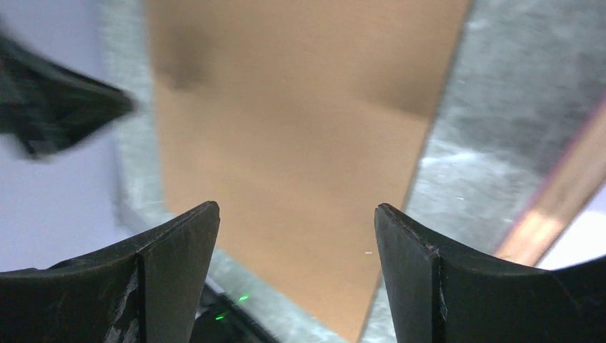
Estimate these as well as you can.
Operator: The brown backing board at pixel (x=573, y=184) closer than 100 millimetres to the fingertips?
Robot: Nope.
